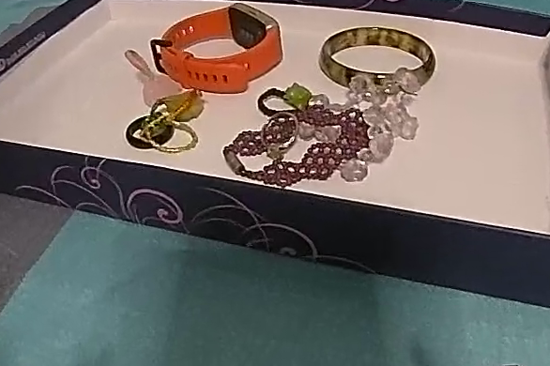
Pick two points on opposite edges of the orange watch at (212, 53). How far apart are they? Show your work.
Physical span ≈ 6.7 cm
Endpoints: (157, 68), (279, 37)
Apparent span = √((279 − 157)² + (68 − 37)²) = 126 px
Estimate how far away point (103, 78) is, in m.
0.311
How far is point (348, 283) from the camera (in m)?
0.192
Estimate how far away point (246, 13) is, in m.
0.304
